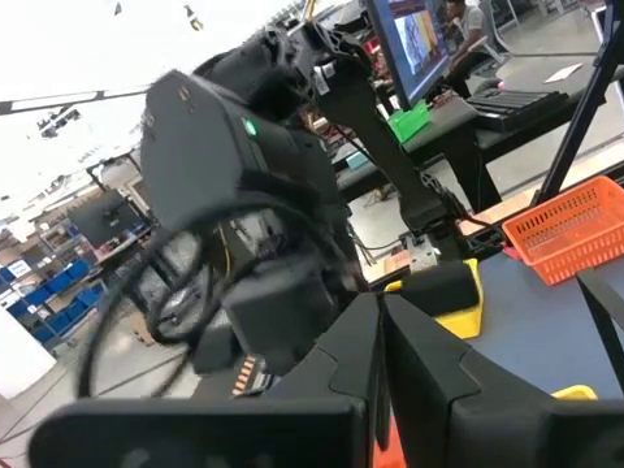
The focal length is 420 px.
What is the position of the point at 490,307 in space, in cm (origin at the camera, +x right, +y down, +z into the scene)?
(24.7, 10.1, 56.3)

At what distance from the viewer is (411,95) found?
36.00 inches

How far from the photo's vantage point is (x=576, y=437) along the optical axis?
0.034m

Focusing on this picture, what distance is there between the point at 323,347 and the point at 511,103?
108.7 cm

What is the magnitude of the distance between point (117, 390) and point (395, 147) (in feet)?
11.107

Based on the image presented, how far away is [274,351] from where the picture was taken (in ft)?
0.700

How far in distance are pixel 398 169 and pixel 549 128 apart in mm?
543

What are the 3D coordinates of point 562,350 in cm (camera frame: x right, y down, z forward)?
(27.2, 12.7, 43.5)

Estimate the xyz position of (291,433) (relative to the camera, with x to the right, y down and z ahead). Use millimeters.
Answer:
(-2, 17, 35)

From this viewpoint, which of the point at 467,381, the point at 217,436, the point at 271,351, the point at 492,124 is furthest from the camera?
the point at 492,124

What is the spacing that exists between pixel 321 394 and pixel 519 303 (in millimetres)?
553

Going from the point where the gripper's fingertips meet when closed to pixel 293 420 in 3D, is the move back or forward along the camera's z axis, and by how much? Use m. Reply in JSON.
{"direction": "back", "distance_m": 0.073}

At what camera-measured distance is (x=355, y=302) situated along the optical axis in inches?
3.83

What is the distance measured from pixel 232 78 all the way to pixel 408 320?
9.22 inches

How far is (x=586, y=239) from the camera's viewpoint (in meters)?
0.493

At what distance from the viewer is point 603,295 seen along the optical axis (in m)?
0.229

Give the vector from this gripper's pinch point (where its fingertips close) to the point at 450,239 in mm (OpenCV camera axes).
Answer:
(211, -11, 573)

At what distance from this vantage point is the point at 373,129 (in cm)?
55.1

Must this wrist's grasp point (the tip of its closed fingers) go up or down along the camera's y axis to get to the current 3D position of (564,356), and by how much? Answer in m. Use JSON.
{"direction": "down", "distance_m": 0.111}

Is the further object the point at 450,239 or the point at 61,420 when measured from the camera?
the point at 450,239

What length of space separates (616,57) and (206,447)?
0.722 meters

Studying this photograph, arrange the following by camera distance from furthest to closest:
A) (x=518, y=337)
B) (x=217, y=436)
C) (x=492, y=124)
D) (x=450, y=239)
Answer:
(x=492, y=124), (x=450, y=239), (x=518, y=337), (x=217, y=436)

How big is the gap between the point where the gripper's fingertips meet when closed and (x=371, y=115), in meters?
0.463

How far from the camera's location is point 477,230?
71.1 cm

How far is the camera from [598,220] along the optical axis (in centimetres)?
56.1

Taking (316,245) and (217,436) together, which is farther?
(316,245)

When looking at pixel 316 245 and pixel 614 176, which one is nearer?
pixel 316 245
